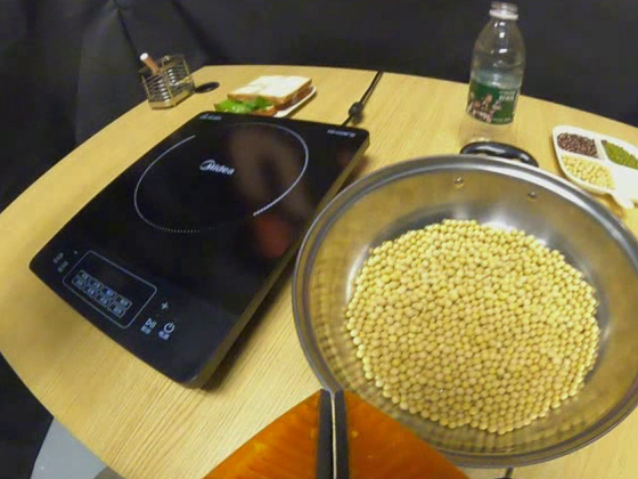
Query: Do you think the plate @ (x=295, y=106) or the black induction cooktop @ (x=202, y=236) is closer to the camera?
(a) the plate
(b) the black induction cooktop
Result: b
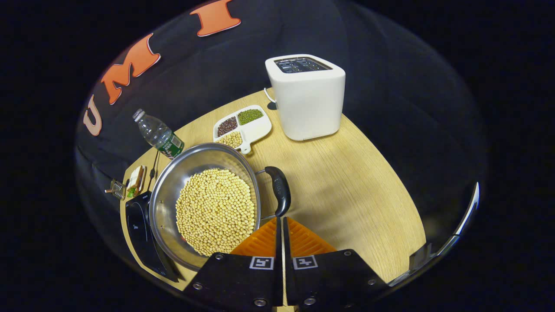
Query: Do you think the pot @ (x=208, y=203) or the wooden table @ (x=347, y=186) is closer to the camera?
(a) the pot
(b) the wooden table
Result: b
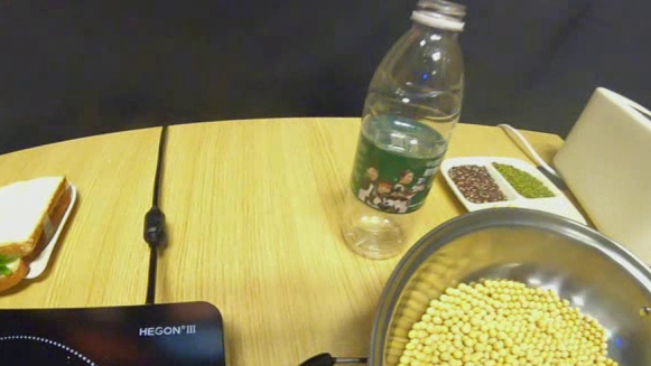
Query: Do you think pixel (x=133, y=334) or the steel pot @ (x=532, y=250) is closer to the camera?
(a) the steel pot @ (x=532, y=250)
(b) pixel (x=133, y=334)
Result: b
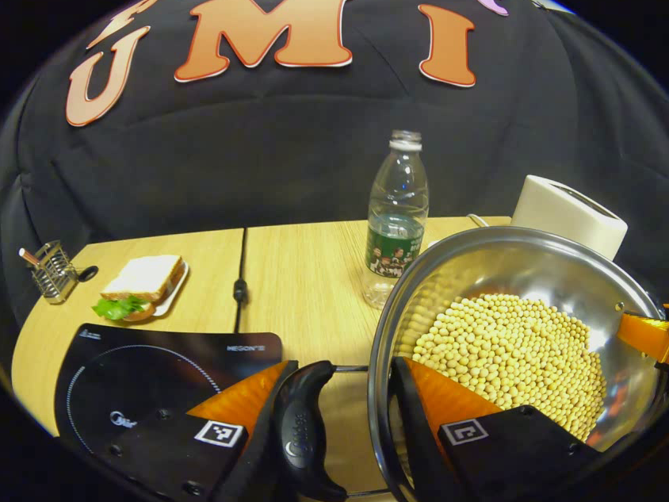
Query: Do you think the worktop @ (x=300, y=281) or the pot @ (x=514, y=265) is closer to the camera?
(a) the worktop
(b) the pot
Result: b
